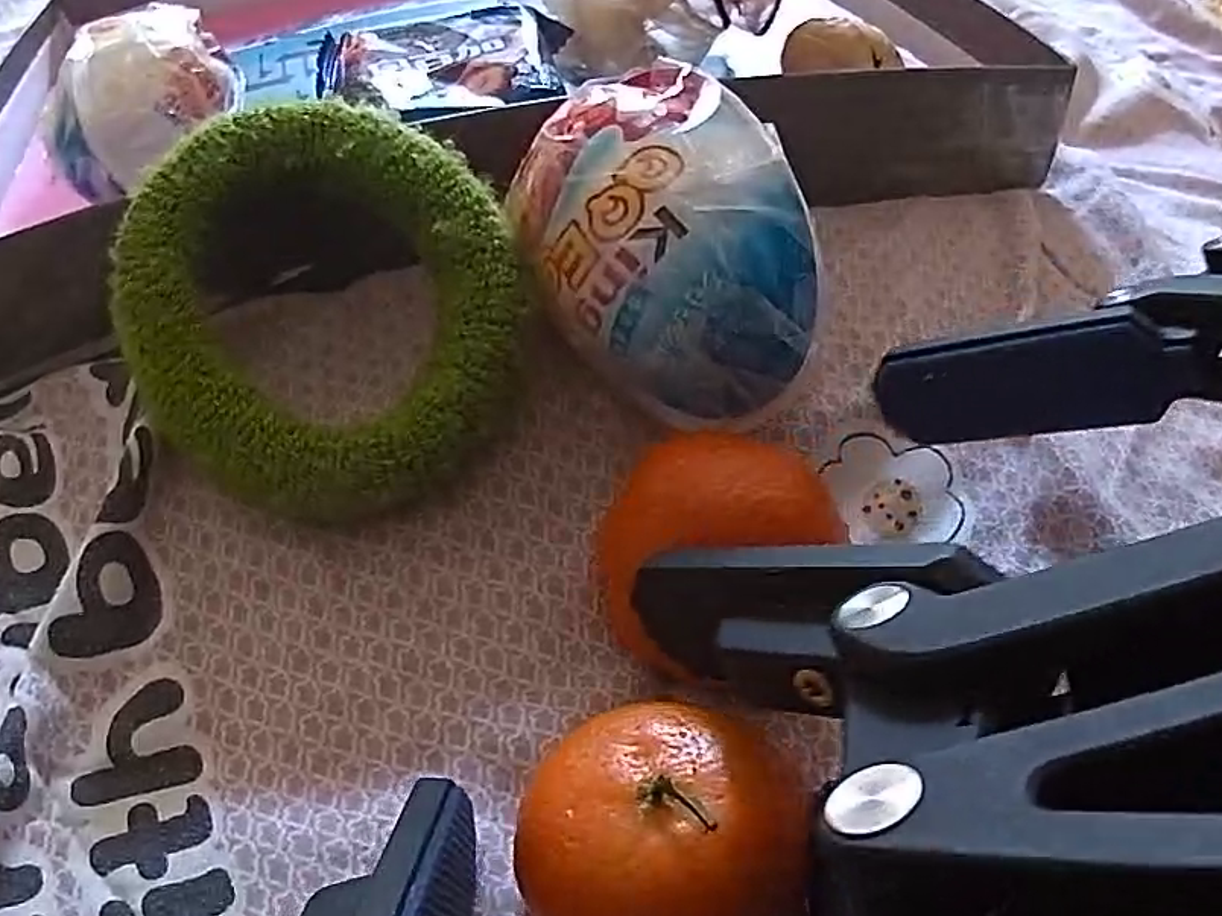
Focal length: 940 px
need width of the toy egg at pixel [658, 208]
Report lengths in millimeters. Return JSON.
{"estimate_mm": 46}

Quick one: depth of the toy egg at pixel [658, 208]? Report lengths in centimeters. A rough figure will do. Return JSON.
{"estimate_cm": 14}

